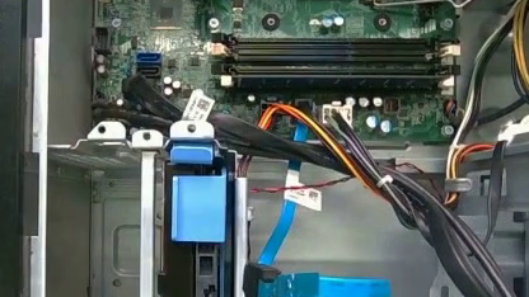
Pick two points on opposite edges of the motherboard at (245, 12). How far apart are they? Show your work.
Actual span ≈ 24.7 cm
Opposite edges: (96, 12), (455, 12)
Span in the image = 455 − 96 = 359 px
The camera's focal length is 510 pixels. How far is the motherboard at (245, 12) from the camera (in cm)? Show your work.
Depth = focal length × actual span ÷ span in the image = 510 × 24.7 ÷ 359 = 35.1 cm
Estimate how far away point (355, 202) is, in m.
0.359
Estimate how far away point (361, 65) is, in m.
0.339
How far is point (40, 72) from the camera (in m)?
0.197
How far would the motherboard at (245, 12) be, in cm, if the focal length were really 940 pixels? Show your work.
Depth = focal length × actual span ÷ span in the image = 940 × 24.7 ÷ 359 = 64.7 cm
